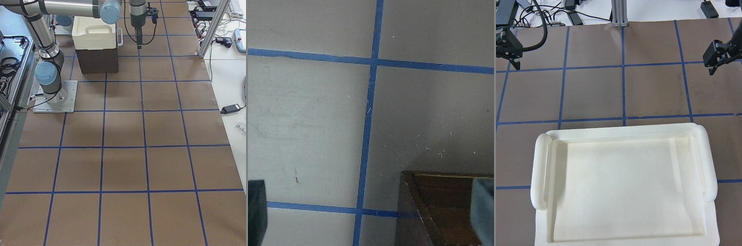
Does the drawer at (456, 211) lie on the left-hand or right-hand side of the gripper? right
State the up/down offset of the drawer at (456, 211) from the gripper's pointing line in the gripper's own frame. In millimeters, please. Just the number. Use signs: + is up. -142
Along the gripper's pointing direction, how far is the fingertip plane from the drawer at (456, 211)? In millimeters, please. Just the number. 223
